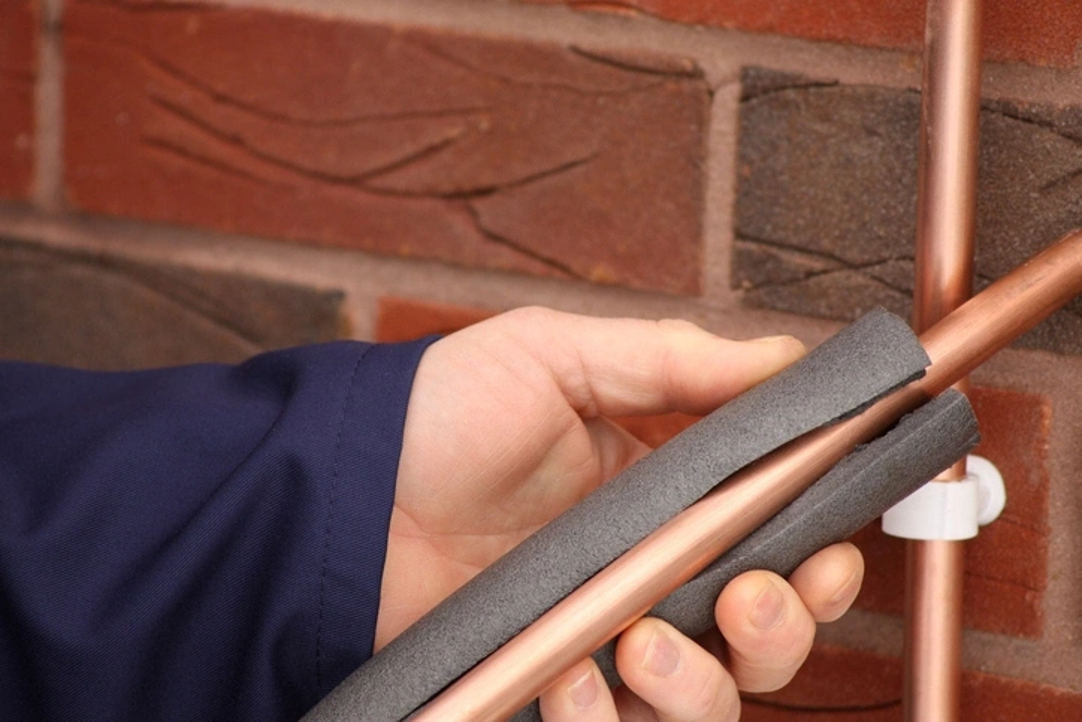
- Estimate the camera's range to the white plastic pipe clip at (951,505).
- Looks like 0.520 metres.
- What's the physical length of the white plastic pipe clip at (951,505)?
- I'd guess 0.034 metres.
